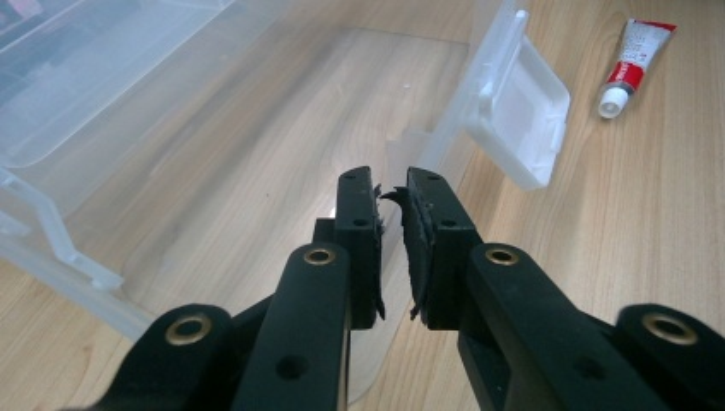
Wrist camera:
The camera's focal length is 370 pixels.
distance camera to the point at (200, 89):
33.6 cm.
depth order the point at (33, 180) vs the point at (633, 295) - farther:
The point at (33, 180).
viewer distance to the point at (144, 310):
21.6 cm.
greater camera distance (the point at (606, 141), the point at (700, 350)):
The point at (606, 141).
